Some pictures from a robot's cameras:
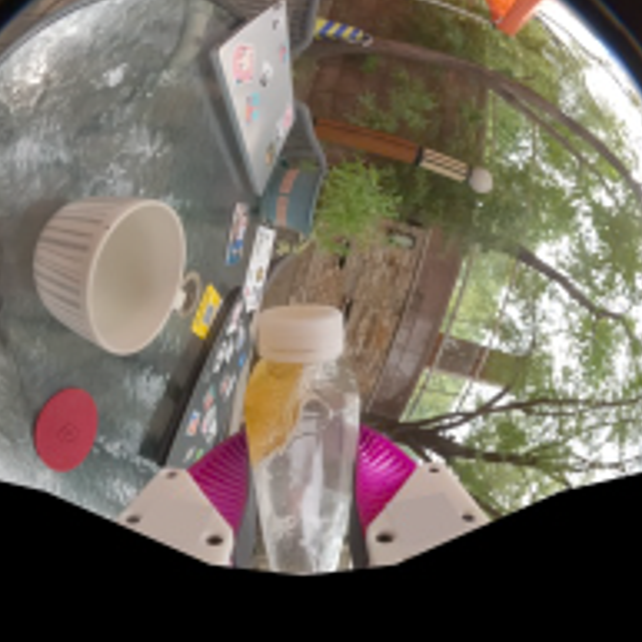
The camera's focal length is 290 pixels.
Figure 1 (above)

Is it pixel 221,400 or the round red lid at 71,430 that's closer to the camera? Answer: round red lid at 71,430
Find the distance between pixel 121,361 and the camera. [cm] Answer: 26.9
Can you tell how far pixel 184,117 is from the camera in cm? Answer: 22.7
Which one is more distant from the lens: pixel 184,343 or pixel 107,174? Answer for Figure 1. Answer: pixel 184,343
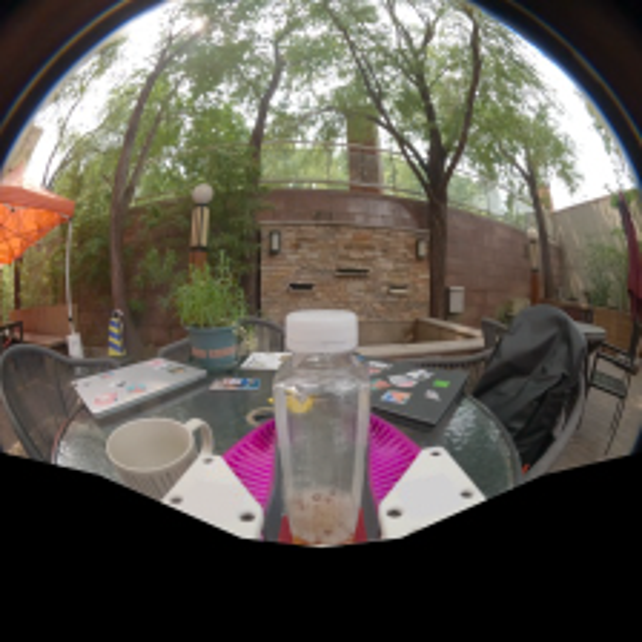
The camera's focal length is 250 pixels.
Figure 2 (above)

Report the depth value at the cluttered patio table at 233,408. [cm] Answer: 39.9
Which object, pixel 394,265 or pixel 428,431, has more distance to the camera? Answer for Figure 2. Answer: pixel 394,265
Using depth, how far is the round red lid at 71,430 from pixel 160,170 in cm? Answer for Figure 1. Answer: 27.5
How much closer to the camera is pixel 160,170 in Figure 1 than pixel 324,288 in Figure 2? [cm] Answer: 310.6
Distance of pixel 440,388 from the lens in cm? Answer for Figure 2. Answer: 43.1
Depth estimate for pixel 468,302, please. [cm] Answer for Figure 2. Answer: 368.5
